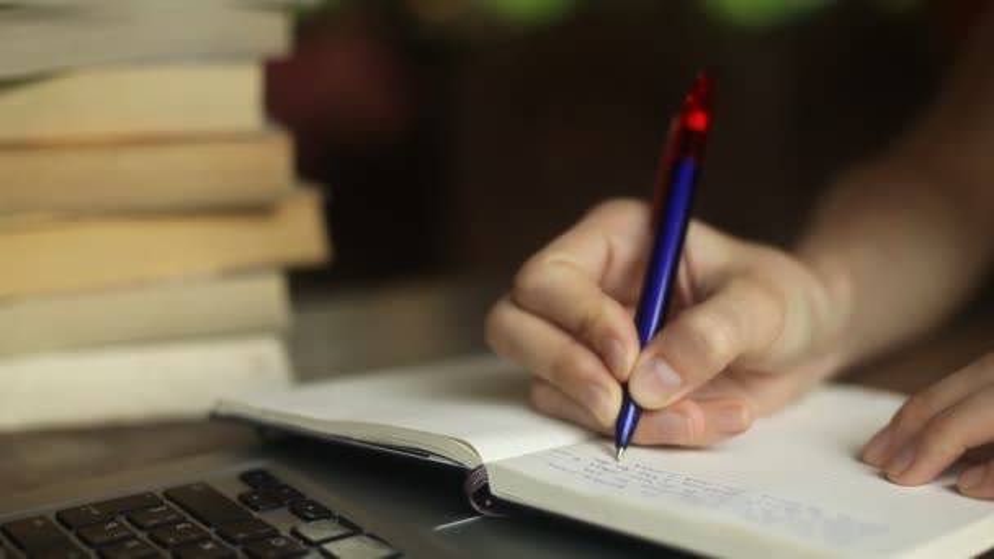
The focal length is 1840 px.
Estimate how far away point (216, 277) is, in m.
0.775
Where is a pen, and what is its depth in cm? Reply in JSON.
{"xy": [667, 229], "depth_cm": 64.6}
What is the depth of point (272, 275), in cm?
78.4
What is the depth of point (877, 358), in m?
0.800
